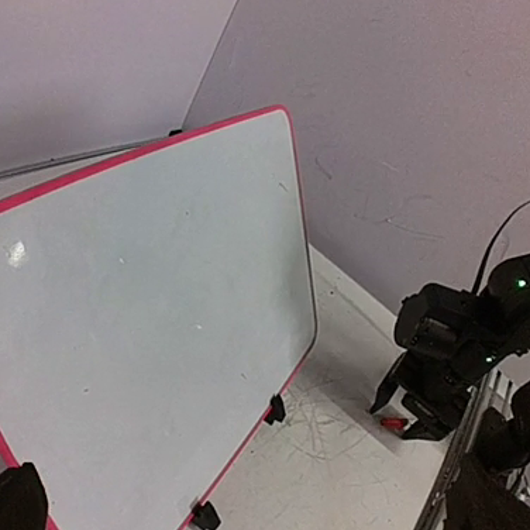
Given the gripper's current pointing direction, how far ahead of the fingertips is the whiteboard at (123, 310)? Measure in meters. About 0.192 m.
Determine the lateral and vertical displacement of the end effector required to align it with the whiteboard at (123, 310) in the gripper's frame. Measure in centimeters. Left 8.1 cm; down 7.5 cm.
